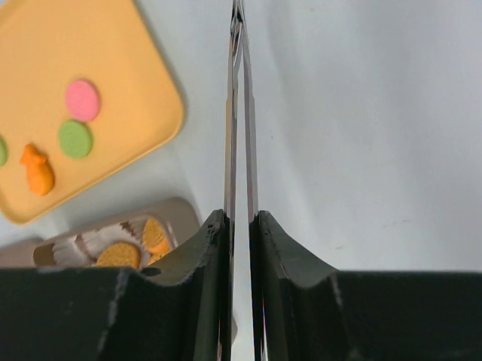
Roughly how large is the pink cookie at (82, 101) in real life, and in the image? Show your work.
Actual span ≈ 4.4 cm
Opposite edges: (82, 80), (82, 121)
Span in the image = 121 − 80 = 41 px
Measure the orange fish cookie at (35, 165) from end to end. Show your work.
Actual span ≈ 6.4 cm
Opposite edges: (28, 145), (46, 194)
Span in the image = √((46 − 28)² + (194 − 145)²) = 52 px
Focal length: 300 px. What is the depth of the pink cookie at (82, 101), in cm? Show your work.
Depth = focal length × actual span / span in the image = 300 × 4.4 / 41 = 32.2 cm
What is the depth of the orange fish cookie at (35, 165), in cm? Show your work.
Depth = focal length × actual span / span in the image = 300 × 6.4 / 52 = 36.9 cm
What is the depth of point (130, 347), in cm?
3.4
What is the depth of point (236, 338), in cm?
34.0
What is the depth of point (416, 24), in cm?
23.1
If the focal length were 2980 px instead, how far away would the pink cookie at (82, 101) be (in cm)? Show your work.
Depth = focal length × actual span / span in the image = 2980 × 4.4 / 41 = 319.8 cm
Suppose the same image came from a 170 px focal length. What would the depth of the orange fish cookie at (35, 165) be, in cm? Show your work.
Depth = focal length × actual span / span in the image = 170 × 6.4 / 52 = 20.9 cm
